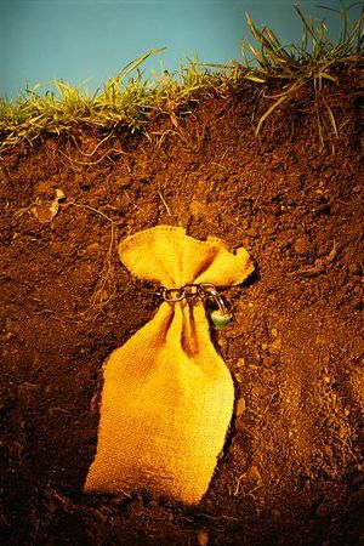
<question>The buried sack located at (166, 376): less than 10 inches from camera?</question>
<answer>No.</answer>
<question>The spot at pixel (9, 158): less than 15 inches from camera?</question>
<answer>No.</answer>
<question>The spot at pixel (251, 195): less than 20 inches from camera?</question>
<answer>No.</answer>
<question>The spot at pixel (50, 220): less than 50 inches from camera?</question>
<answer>Yes.</answer>
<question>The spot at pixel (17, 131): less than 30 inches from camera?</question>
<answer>No.</answer>
